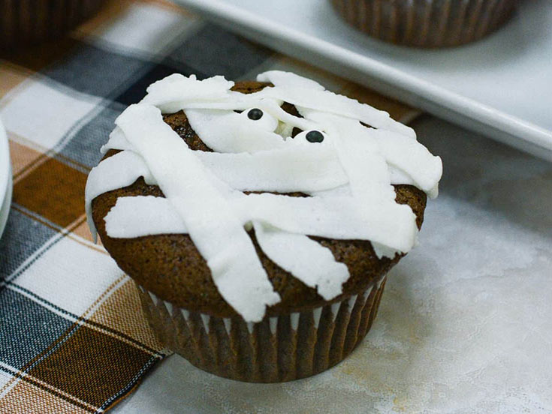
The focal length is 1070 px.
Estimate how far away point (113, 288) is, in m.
0.265
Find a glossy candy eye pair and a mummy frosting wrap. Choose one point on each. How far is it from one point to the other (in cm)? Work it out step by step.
Glossy candy eye pair: at (274, 123), depth ≈ 24.1 cm
Mummy frosting wrap: at (260, 218), depth ≈ 22.0 cm
Gap in the image plane ≈ 2.1 cm
Depth gap = 24.1 − 22.0 = 2.1 cm
Total distance = √(gap in the image plane² + depth gap²) = √(2.1² + 2.1²) = 3.0 cm
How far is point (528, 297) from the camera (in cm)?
26.4
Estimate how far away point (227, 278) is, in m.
0.217
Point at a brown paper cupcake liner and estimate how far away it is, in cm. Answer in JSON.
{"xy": [265, 337], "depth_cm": 23.8}
